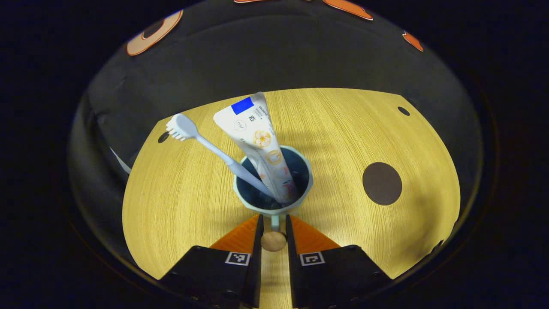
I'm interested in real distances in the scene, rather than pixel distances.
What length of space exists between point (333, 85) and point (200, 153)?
0.433 m

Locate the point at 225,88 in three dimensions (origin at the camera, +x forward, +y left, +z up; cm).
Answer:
(33.2, 13.9, 22.5)

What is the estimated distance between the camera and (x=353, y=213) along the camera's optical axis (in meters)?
0.168

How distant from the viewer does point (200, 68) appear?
0.251 meters

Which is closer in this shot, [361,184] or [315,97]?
[361,184]

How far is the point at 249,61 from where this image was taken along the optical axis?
0.262m

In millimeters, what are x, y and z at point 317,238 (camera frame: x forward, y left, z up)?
(88, -35, -74)

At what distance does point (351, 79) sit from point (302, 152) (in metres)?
0.329

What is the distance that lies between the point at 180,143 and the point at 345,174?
394 millimetres

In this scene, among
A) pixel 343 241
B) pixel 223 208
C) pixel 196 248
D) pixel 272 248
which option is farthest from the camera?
pixel 223 208

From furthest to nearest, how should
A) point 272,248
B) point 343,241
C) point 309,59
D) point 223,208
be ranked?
1. point 309,59
2. point 223,208
3. point 343,241
4. point 272,248

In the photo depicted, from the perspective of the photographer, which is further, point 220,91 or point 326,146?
point 220,91

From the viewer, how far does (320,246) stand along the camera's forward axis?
0.075 meters

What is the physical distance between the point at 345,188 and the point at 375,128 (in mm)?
198

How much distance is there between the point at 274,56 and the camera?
0.837ft

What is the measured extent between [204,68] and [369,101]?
1.618 ft

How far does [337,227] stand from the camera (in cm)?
16.1

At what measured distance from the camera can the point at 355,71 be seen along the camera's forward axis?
280mm

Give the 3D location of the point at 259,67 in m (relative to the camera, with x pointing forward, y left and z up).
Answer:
(0.284, 0.037, 0.266)

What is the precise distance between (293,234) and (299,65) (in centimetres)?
40.1

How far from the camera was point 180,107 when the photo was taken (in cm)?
35.9

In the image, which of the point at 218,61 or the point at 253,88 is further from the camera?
the point at 253,88

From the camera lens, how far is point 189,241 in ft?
0.534
